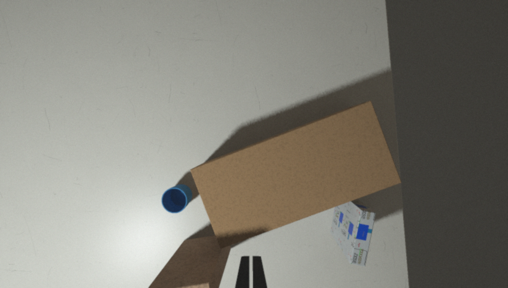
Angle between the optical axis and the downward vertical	3 degrees
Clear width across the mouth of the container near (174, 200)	36 mm
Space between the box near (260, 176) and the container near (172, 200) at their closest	34 mm
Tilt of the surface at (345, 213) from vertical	0 degrees
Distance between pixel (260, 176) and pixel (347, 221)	135 mm
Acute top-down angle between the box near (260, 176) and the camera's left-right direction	21 degrees
